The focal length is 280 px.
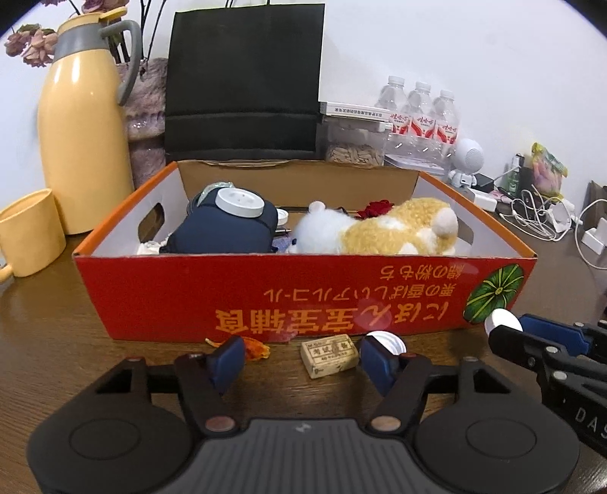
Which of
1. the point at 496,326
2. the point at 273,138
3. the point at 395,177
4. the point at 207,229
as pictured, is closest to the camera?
the point at 496,326

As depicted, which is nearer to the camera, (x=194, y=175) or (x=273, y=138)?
(x=194, y=175)

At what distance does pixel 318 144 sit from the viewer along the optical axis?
449mm

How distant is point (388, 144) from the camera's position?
0.493 m

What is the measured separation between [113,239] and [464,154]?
2.074ft

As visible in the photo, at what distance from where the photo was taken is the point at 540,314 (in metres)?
0.219

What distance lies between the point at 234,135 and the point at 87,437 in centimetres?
45.4

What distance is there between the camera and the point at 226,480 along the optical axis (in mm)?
41

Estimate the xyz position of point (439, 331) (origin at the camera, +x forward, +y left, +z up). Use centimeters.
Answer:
(19.6, -10.4, -4.4)

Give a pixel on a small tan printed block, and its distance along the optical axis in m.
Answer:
(330, 355), 0.162 m

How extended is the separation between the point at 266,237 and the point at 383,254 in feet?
0.303

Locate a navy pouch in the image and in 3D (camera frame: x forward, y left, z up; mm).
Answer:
[224, 231], at (189, 56, 30)

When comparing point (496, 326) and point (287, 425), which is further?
point (496, 326)

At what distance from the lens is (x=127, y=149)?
0.317 m

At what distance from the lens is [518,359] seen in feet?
0.395

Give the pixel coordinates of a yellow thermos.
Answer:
(83,152)

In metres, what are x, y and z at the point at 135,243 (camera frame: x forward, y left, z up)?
(0.199, 0.137, 0.025)

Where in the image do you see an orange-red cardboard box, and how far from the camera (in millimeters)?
(303, 296), 155 millimeters

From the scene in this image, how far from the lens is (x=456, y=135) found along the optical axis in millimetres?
486

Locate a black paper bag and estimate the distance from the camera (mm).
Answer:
(242, 83), 362 mm

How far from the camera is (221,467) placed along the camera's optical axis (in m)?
0.045

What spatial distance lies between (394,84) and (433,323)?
0.487 metres

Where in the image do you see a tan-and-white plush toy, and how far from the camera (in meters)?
(379, 231), 0.169 meters
